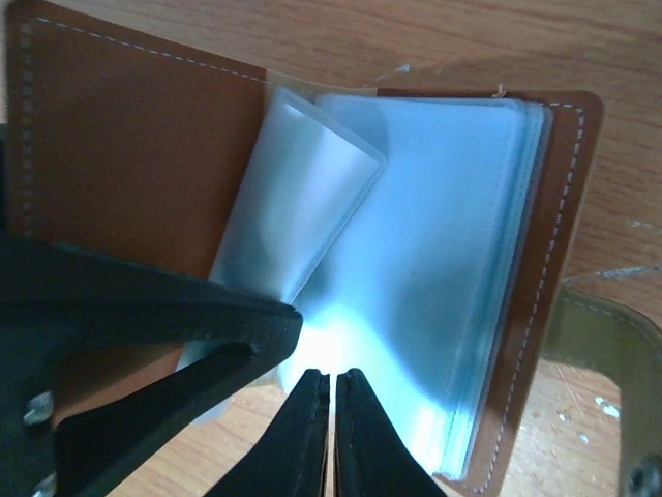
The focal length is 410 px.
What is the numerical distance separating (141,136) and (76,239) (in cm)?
2.6

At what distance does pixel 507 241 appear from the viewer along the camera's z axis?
0.099 m

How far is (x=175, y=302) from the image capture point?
3.06 inches

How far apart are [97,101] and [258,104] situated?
4.2 centimetres

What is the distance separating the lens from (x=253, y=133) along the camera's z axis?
113 mm

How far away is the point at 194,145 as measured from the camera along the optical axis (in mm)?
100

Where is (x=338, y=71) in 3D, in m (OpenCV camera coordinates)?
(0.003, -0.055, 0.127)

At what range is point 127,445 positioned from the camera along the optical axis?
86mm

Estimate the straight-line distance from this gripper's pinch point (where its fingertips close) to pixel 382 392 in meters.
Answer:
0.027

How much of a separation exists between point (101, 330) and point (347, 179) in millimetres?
64

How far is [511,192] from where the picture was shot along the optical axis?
96 mm

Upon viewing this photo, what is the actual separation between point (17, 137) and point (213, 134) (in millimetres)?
42

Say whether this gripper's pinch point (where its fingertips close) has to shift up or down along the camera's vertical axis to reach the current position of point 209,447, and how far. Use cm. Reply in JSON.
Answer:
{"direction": "down", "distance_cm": 5.4}

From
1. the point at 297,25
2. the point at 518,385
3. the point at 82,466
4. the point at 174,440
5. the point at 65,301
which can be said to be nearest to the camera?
the point at 65,301

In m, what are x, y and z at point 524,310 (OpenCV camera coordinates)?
(0.049, 0.016, 0.101)

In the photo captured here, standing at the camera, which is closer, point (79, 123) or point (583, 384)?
point (79, 123)

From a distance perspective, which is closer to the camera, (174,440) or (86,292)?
(86,292)

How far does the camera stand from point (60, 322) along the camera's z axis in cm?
6.0

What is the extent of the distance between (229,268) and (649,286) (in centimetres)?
11.3

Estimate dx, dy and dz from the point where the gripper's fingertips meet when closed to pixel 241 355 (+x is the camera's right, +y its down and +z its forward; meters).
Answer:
(-0.025, -0.004, 0.009)

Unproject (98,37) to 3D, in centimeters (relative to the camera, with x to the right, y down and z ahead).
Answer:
(-4.5, -4.1, 7.8)

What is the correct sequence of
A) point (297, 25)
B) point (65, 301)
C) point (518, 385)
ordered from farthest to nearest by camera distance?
point (297, 25) → point (518, 385) → point (65, 301)

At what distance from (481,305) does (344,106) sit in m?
0.067

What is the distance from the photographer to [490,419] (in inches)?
4.14

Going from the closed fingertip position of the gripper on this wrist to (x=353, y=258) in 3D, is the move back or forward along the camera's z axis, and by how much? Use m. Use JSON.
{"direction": "forward", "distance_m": 0.022}

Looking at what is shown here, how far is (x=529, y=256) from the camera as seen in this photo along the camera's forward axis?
9.9 cm

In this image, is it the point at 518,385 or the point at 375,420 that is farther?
the point at 518,385
